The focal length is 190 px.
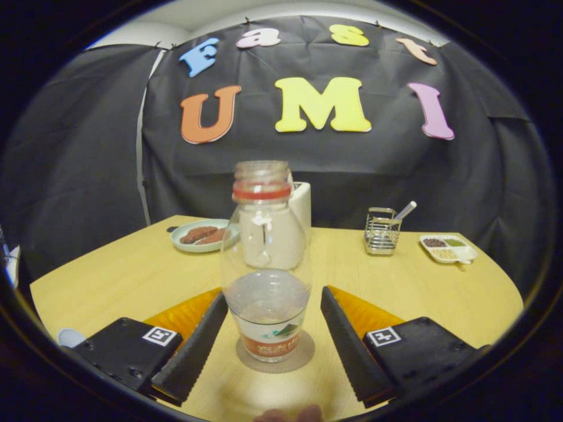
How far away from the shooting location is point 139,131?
81.6cm

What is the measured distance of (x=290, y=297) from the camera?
105 millimetres

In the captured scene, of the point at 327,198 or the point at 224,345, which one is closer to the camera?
the point at 224,345

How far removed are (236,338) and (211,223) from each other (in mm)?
463

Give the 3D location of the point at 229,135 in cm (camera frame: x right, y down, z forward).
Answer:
(-20.3, -34.7, 69.4)

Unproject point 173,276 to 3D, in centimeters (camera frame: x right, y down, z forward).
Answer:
(-22.2, 15.4, 32.9)

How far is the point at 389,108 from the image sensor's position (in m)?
0.499

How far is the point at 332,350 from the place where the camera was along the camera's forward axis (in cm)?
15.5

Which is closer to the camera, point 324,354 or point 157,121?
point 324,354

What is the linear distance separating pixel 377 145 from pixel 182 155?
2.656 feet

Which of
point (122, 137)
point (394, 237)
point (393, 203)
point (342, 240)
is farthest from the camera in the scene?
point (122, 137)

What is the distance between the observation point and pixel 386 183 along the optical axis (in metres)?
0.550

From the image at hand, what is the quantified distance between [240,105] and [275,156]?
312 mm

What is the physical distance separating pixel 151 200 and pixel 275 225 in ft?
3.518

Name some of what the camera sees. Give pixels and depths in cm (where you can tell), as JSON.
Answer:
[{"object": "utensil", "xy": [382, 231], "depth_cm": 37.6}, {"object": "white toaster", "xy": [299, 205], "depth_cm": 34.7}, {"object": "wooden table", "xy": [129, 276], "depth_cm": 31.8}, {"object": "round grey coaster", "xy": [304, 356], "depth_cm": 14.4}, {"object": "white divided dish", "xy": [447, 247]}, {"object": "clear bottle", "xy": [265, 258]}]

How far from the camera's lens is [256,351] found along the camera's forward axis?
4.99 inches

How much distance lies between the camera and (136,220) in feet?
2.764

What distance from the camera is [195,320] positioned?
0.087 meters
